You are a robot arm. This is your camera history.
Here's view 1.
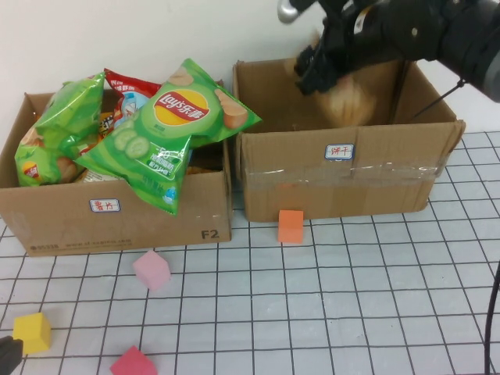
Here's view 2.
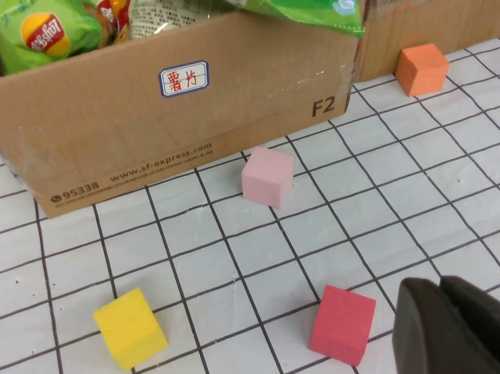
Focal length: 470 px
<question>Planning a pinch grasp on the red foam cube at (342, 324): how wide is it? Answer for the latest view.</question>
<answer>3.6 cm</answer>
